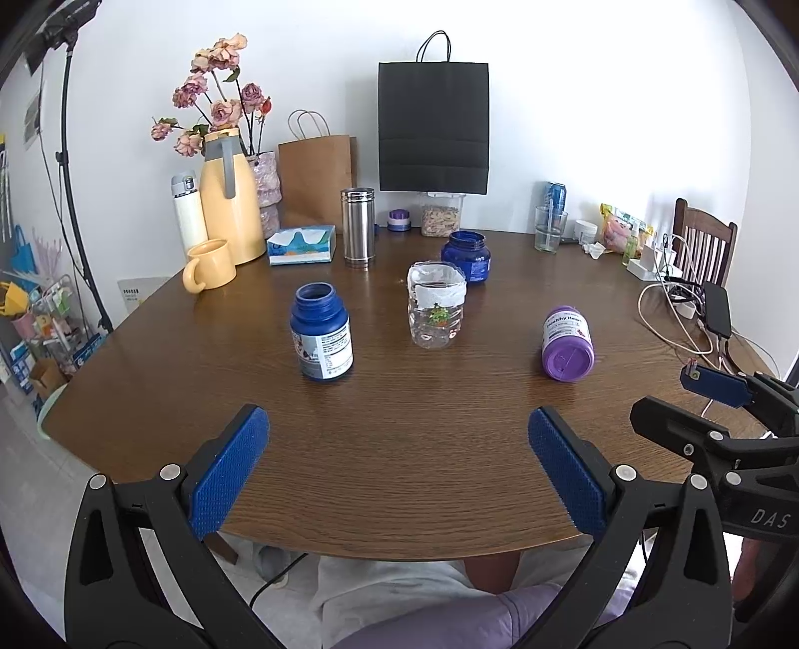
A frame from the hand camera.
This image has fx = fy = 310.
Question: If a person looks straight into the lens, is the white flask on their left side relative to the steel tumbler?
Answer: no

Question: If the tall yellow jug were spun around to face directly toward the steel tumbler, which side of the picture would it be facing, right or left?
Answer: right

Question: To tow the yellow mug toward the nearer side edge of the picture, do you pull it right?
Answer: no

